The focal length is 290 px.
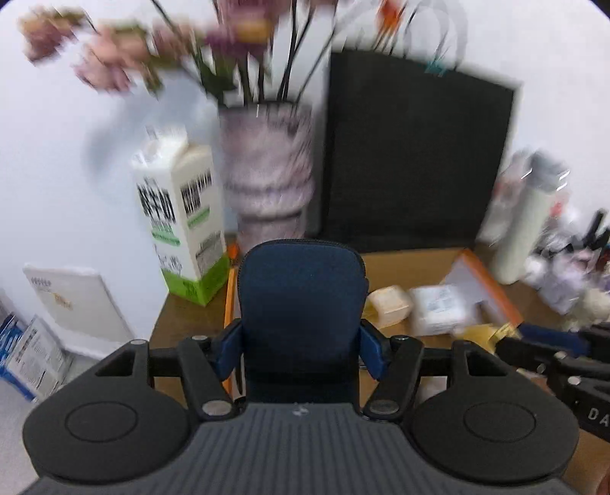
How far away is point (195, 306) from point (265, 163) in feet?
0.700

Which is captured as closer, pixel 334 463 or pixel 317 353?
pixel 334 463

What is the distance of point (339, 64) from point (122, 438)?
14.26 inches

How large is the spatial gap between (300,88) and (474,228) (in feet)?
1.109

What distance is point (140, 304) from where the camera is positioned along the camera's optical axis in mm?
701

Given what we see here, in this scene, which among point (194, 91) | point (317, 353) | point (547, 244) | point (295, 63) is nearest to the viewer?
point (317, 353)

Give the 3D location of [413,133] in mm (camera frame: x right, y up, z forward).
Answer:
(141, 155, 319)

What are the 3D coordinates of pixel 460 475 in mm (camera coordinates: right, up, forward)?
(29, -41, 34)

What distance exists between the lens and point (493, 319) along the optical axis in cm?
29.9

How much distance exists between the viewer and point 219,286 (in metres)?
0.393

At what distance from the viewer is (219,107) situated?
30.4 centimetres

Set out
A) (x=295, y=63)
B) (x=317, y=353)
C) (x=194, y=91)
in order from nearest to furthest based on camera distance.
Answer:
(x=317, y=353) < (x=295, y=63) < (x=194, y=91)

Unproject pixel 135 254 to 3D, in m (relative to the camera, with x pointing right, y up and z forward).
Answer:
(-0.390, 0.003, 0.587)

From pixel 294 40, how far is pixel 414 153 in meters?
0.205

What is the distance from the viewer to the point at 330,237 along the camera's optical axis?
0.408 m

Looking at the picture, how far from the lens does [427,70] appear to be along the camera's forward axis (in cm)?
27.2

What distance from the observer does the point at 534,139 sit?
1.262 ft

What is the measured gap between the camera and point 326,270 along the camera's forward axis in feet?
0.398

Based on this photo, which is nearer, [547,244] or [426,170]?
[426,170]

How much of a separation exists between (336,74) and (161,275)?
1.889 ft

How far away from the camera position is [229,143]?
1.066 feet

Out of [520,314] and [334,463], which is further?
[520,314]

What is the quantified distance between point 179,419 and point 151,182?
27.7 cm
